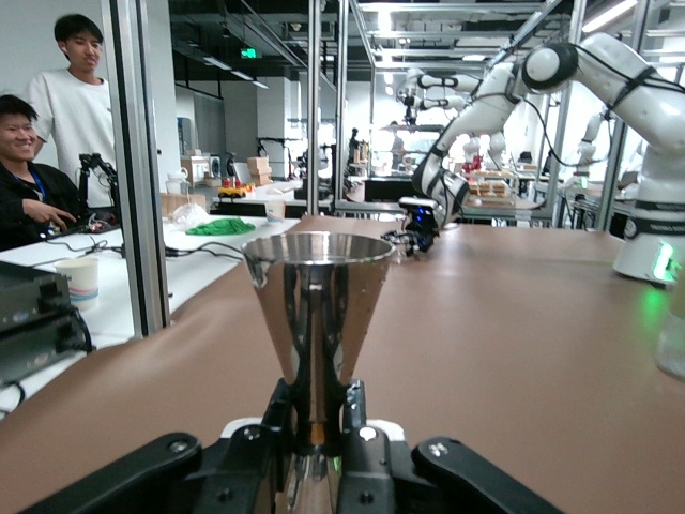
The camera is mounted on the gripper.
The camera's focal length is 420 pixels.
Query: What distance separates the steel cone-shaped funnel near (318, 320) from the camera?
Result: about 110 millimetres
Query: The point at (640, 28) and the point at (50, 177): which is further from the camera?
Result: the point at (50, 177)
Query: What is the distance between the camera and the point at (261, 253)?
Result: about 128 millimetres
Query: Which is closer to where the photo was taken from, the point at (241, 467) or the point at (176, 403)?
Result: the point at (241, 467)
Query: Camera-to-point at (519, 358) range?
Result: about 599 millimetres
Query: Between the point at (640, 28) and the steel cone-shaped funnel near (318, 320), how far is it?
Result: about 1881 millimetres
Query: Give me the range from the camera to the point at (652, 84).
Result: about 886 millimetres
Query: What's the length of the vector from the point at (652, 84) to the point at (261, 253)?
Result: about 1091 millimetres
